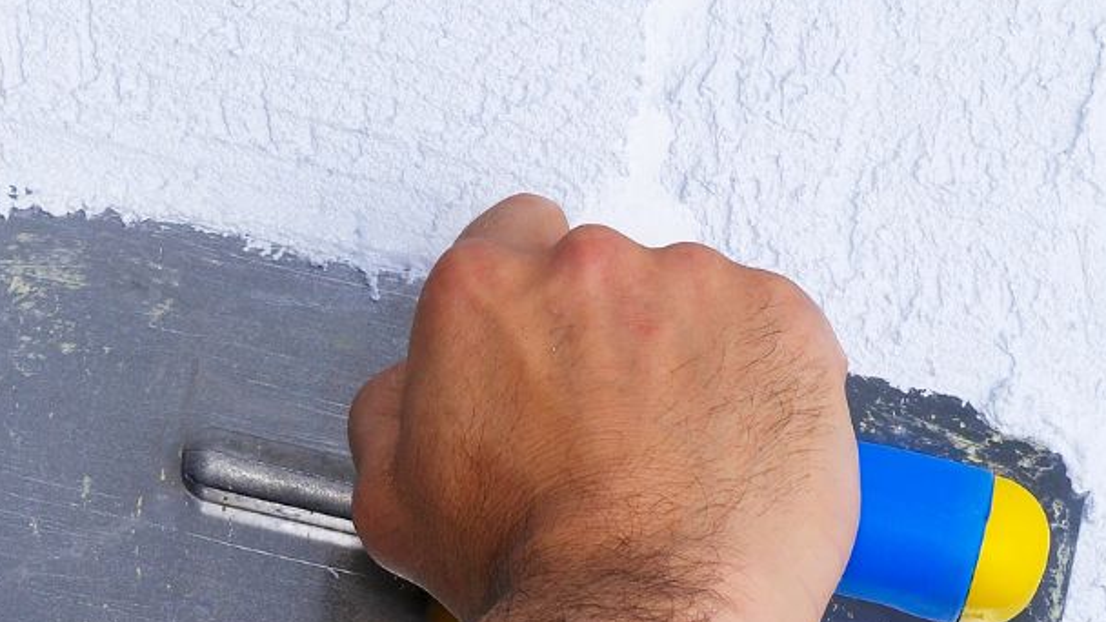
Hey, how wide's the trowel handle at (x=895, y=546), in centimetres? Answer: A grasp on the trowel handle at (x=895, y=546) requires a jaw opening of about 3.2 centimeters.
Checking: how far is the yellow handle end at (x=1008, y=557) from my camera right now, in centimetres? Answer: The distance between the lens and the yellow handle end at (x=1008, y=557) is 49.0 centimeters.
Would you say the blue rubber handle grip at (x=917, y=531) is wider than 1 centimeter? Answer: Yes
